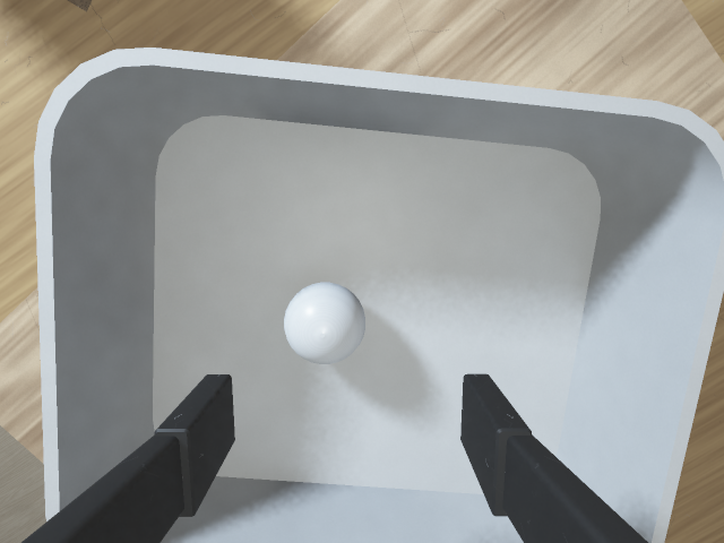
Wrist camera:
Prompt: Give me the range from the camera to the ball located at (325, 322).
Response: 18.8 centimeters

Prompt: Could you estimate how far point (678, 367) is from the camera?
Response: 16.5 centimeters

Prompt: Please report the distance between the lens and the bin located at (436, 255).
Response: 22.6 centimeters

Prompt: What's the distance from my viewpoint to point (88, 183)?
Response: 16.2 centimeters

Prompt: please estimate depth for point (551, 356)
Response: 23.7 centimeters

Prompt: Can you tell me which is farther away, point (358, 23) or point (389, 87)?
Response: Point (358, 23)

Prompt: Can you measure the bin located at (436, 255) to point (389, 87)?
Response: 10.7 centimeters

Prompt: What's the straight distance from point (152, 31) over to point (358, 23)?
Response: 10.6 centimeters

